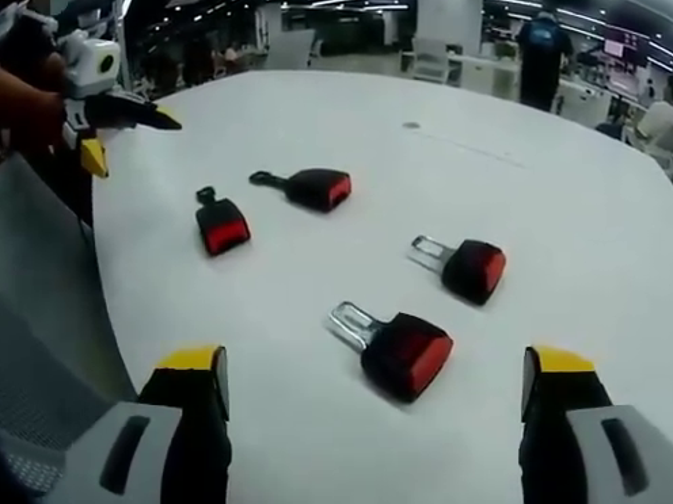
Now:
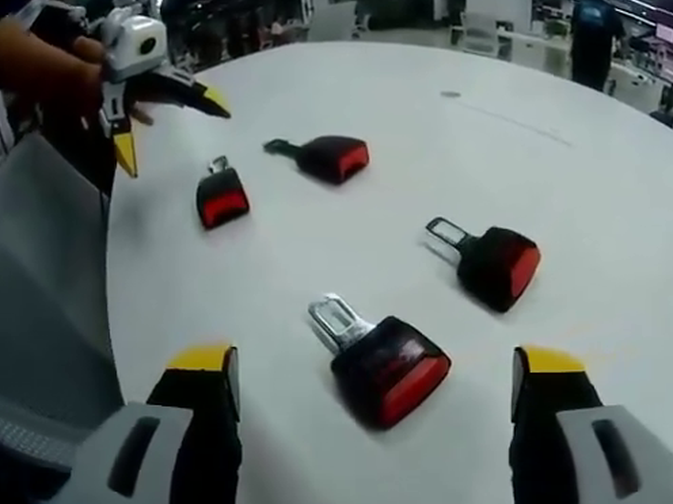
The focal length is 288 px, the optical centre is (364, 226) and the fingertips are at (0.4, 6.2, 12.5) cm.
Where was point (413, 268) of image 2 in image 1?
[403, 277]
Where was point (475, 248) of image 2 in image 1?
[453, 258]
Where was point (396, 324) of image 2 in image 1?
[407, 318]
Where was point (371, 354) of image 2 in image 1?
[392, 341]
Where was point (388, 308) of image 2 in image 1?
[394, 307]
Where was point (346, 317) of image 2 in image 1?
[362, 317]
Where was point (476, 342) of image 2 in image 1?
[464, 327]
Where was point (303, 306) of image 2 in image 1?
[320, 314]
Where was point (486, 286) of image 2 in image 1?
[465, 286]
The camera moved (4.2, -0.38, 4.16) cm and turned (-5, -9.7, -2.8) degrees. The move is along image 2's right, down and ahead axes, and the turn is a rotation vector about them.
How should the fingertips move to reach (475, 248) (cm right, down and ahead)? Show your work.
In image 1: (453, 258)
Lens distortion: small
Without the rotation = (453, 258) rotated by (5, 9.7, 2.8) degrees = (508, 240)
Parallax in x = 508 - 475 = 33 px
Pixels from centre = 508 - 364 = 144 px
Depth = (focal length × move right - pixels from centre × move ahead) / parallax = (288 × 4.2 - 144 × 4.16) / 33 = (1209.6 - 599.04) / 33 = 610.56 / 33 = 18.5 cm
Right of the camera ≈ 7.6 cm
Down from the camera ≈ 1.5 cm
From the fingertips = (right, down, depth) - fingertips = (7.6, 1.5, 18.5) - (0.4, 6.2, 12.5) = (7.2, -4.7, 6.0) cm
Between the fingers? no
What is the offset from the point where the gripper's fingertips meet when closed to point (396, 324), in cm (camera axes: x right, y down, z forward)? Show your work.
In image 1: (407, 318)
Lens distortion: small
Without the rotation = (407, 318) rotated by (5, 9.7, 2.8) degrees = (453, 297)
Parallax in x = 453 - 396 = 57 px
Pixels from centre = 453 - 364 = 89 px
Depth = (focal length × move right - pixels from centre × move ahead) / parallax = (288 × 4.2 - 89 × 4.16) / 57 = (1209.6 - 370.24) / 57 = 839.36 / 57 = 14.7 cm
Right of the camera ≈ 1.7 cm
Down from the camera ≈ 5.2 cm
From the fingertips = (right, down, depth) - fingertips = (1.7, 5.2, 14.7) - (0.4, 6.2, 12.5) = (1.3, -1.0, 2.2) cm
Between the fingers? no
